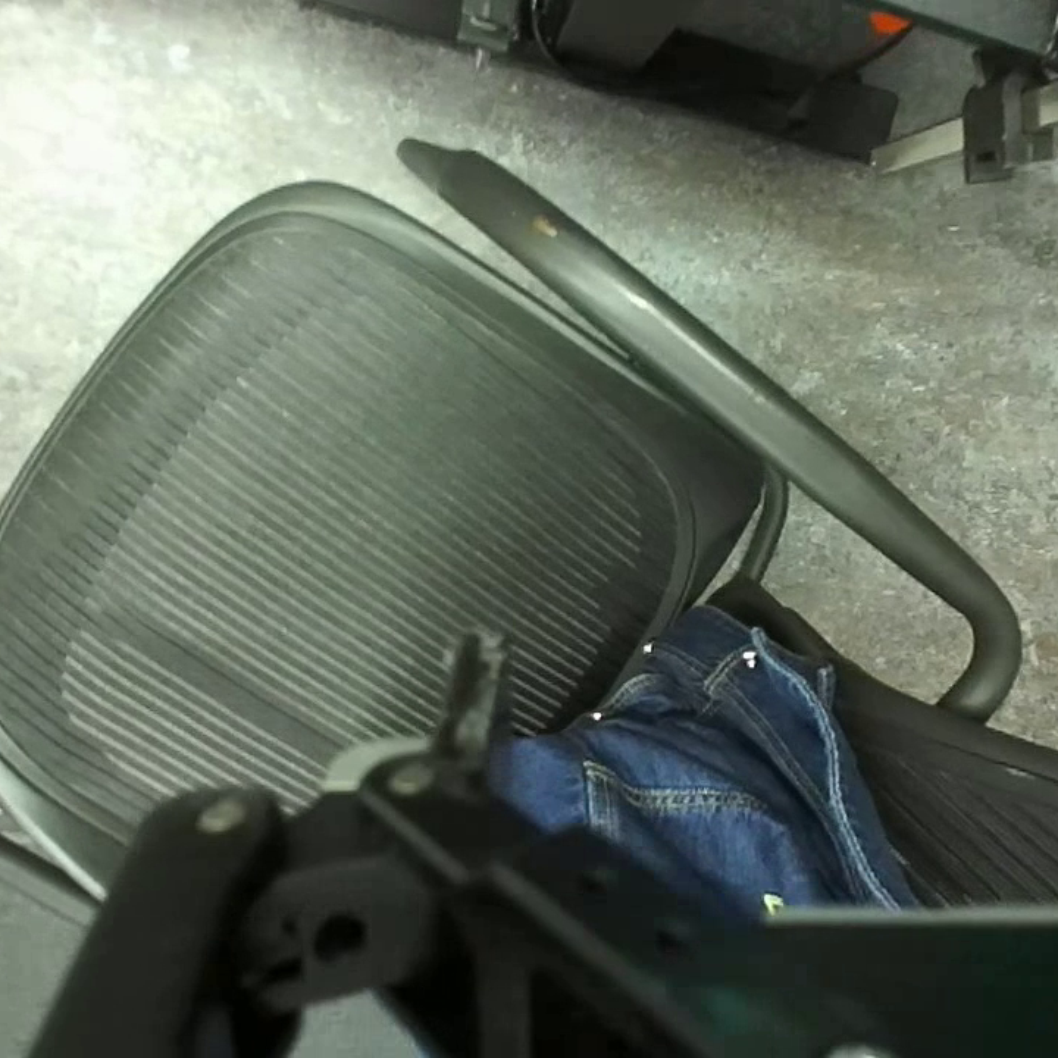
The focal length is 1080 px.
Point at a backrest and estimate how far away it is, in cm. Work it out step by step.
Position in the image: (357, 468)
Edge pixels: (95, 875), (532, 300)
Span in pixels = √((532 - 95)² + (875 - 300)²) = 722 px
Physical span ≈ 48.4 cm
Distance = focal length × physical span / span in pixels = 1080 × 48.4 / 722 = 72.4 cm
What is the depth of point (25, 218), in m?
1.051
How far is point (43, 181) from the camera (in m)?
1.046
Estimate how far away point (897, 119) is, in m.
1.100
